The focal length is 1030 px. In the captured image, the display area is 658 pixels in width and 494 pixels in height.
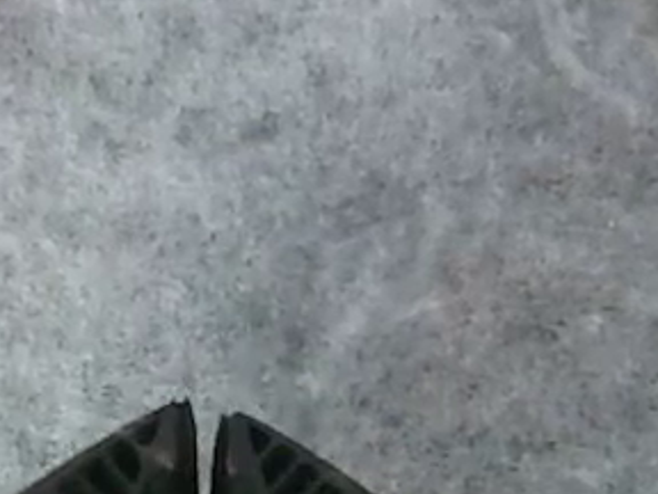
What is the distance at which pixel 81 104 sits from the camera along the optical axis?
0.152 meters

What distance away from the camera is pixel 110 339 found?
153 millimetres

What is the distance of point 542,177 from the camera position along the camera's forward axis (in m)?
0.159

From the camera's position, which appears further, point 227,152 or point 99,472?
point 227,152

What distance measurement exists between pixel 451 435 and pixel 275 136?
0.052m

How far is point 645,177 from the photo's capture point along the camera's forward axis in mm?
160

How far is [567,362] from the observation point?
0.523 ft

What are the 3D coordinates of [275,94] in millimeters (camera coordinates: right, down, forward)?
(-8, -23, 155)

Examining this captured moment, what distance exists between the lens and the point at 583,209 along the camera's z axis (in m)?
0.160

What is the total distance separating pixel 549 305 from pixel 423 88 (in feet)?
0.123

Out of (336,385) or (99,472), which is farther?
(336,385)

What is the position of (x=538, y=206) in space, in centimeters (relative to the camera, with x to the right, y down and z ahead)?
(3.1, -0.6, 15.9)

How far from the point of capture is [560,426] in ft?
0.522

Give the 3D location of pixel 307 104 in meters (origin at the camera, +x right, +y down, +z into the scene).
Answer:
(-0.003, -0.021, 0.156)

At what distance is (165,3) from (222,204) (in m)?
0.031

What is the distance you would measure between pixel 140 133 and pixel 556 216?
0.063m

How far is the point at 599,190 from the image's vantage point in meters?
0.160

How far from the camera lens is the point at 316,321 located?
0.156 meters
